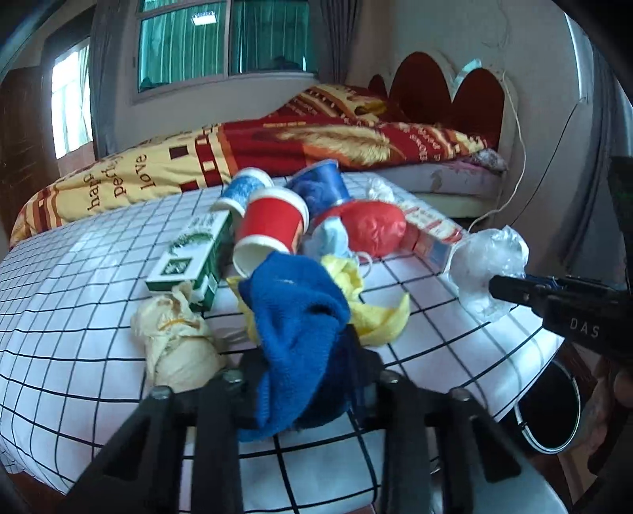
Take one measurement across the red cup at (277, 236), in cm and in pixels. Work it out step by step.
True size ≈ 5.4 cm
Edges: (241, 224), (297, 243)
Size in pixels = √((297 - 241)² + (243 - 224)²) = 59 px
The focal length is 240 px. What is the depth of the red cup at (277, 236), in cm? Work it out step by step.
Distance = focal length · true size / size in pixels = 240 · 5.4 / 59 = 22.0 cm
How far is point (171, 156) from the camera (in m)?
0.45
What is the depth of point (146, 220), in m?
0.36
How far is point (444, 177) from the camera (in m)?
0.67
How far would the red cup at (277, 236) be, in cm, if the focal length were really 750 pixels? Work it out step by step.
Distance = focal length · true size / size in pixels = 750 · 5.4 / 59 = 68.6 cm
